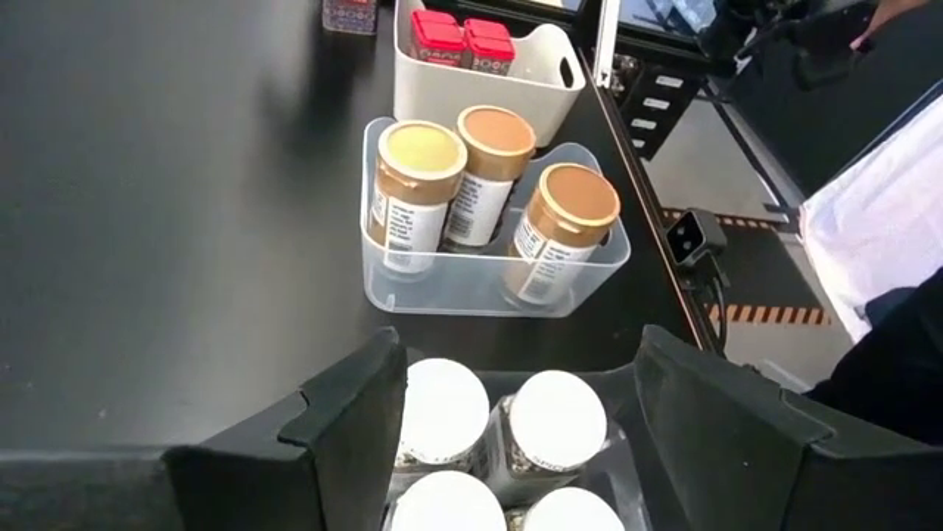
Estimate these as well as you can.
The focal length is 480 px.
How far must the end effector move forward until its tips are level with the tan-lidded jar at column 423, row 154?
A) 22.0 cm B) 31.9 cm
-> A
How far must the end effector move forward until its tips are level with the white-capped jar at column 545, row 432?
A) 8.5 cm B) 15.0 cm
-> A
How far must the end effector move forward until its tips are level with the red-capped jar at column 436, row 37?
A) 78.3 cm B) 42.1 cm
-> B
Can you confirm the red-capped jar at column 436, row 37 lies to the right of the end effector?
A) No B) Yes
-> A
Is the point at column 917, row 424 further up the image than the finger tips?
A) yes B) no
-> B
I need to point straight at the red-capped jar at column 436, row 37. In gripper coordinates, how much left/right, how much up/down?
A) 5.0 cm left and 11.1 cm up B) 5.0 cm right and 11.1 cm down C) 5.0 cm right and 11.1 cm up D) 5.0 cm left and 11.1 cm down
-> A
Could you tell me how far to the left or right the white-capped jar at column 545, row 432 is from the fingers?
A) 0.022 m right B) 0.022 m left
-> A
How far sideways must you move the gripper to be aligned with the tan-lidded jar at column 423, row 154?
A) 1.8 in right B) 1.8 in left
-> B
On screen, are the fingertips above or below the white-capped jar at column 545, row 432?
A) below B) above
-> B
